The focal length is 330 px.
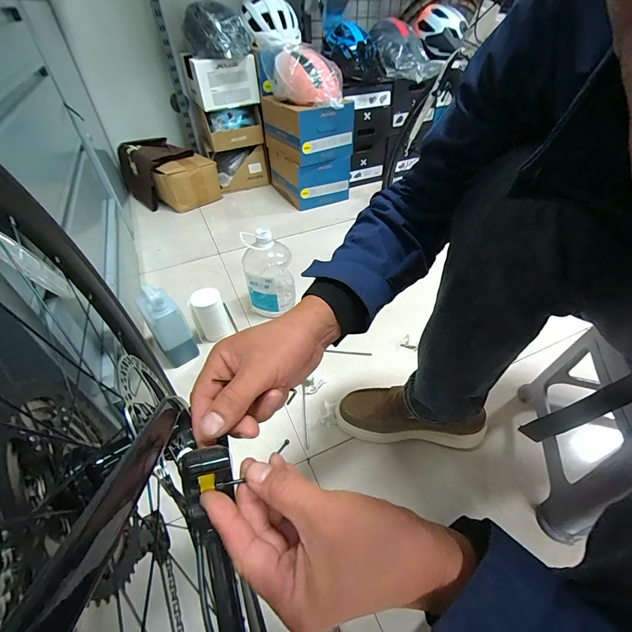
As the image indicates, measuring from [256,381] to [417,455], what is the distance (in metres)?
0.48

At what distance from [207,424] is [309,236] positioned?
1.02m

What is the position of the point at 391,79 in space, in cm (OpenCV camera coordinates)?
(28.2, -88.6, 123.3)

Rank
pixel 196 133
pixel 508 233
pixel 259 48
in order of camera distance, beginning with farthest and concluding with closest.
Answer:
pixel 196 133 → pixel 259 48 → pixel 508 233

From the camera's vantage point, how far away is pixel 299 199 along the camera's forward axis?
1315mm

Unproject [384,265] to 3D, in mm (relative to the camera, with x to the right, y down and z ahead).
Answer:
(76, -55, 364)

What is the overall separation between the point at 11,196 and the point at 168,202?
1.02 m

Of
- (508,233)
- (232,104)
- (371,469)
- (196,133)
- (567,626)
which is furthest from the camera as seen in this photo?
(196,133)

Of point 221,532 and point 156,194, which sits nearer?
point 221,532

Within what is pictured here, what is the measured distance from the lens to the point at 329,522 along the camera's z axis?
0.21 m

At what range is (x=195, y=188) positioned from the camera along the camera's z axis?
4.346 ft

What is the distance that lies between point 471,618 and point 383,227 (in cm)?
32.5

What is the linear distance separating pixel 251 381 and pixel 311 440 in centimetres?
43.7

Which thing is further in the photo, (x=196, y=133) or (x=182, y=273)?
(x=196, y=133)

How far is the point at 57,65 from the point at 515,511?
1.63 metres

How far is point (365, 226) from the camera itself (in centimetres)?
38.4

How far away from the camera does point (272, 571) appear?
20.6 centimetres

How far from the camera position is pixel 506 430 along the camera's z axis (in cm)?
65.8

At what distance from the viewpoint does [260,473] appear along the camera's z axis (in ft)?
0.79

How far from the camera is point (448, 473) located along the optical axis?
1.990 ft

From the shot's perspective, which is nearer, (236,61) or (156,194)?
(236,61)

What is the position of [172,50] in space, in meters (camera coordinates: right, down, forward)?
(-0.525, -0.969, 1.204)

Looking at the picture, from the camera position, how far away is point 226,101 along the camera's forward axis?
125.9cm
